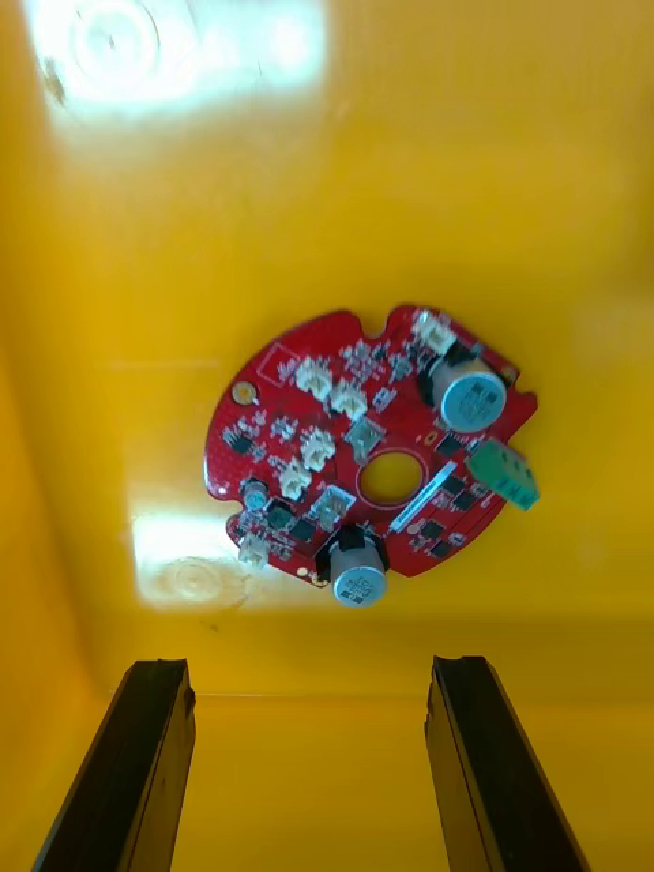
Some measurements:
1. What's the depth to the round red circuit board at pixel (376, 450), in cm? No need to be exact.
About 15 cm.
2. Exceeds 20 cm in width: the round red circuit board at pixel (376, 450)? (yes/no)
No
